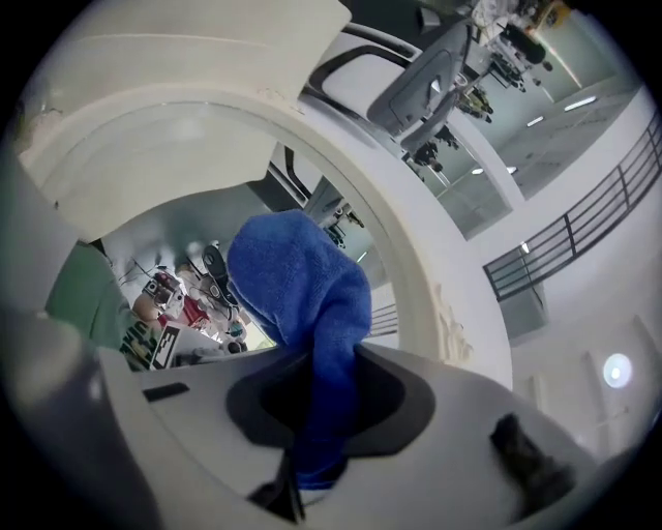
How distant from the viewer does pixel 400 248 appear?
9.23 inches

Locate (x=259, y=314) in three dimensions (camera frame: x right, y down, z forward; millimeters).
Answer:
(-50, 33, 95)

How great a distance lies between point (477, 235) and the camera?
5.423ft

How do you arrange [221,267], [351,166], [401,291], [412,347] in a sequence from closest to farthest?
[412,347] < [401,291] < [351,166] < [221,267]

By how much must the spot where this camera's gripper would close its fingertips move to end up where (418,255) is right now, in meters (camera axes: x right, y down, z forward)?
(0.134, -0.068, 0.114)

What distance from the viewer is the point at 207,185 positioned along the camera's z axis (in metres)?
0.515

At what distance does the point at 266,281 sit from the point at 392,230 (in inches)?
8.55

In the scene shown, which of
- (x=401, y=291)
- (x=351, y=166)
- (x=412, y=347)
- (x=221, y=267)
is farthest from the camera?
(x=221, y=267)

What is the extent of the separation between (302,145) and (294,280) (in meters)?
0.318

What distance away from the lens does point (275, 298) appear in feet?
0.299

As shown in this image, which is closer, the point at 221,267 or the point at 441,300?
the point at 441,300

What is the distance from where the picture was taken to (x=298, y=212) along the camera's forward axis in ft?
0.342

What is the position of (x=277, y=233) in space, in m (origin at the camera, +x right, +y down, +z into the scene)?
(-0.038, -0.021, 0.099)

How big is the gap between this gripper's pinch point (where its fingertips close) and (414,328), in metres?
0.135

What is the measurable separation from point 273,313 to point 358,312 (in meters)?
0.053

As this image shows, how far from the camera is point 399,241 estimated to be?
23.8 centimetres

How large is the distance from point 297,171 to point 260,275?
89.2 cm

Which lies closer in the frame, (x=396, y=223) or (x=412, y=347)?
(x=412, y=347)

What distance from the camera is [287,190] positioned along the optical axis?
2.925 ft

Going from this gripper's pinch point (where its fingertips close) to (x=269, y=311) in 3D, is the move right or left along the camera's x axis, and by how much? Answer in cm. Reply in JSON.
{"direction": "left", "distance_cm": 3.3}

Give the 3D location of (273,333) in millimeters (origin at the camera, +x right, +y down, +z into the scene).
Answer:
(-40, 45, 93)

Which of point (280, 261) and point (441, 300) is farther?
point (441, 300)

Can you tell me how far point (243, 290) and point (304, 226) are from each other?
0.059 m

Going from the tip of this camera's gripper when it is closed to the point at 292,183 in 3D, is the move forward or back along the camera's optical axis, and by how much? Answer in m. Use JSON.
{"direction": "forward", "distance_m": 0.741}

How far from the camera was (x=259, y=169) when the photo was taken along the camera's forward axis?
68.3 cm

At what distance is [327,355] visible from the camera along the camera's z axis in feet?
0.273

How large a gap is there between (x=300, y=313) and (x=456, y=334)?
7.78 inches
